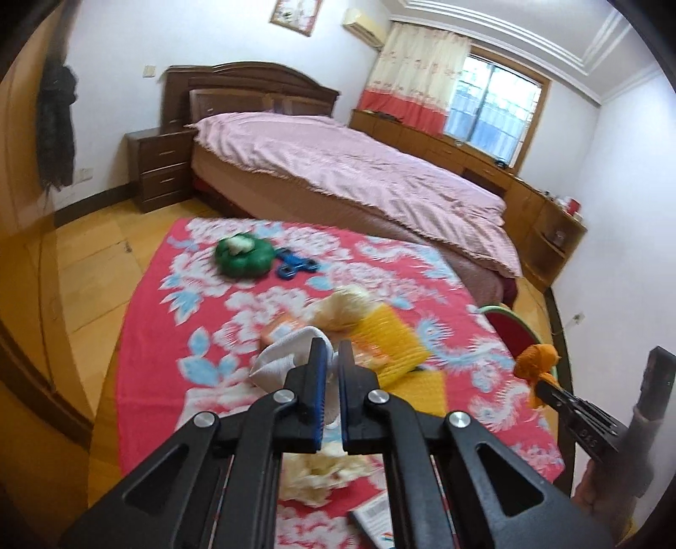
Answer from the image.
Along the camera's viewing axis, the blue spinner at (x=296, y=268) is 39.1 centimeters out.
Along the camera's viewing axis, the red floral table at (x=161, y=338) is 24.1 centimeters out.
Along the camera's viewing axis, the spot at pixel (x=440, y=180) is 162.4 centimeters out.
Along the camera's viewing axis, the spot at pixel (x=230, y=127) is 136.9 centimeters out.
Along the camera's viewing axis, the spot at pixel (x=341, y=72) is 241.4 centimeters out.
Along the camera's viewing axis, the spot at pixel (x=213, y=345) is 25.8 centimeters out.
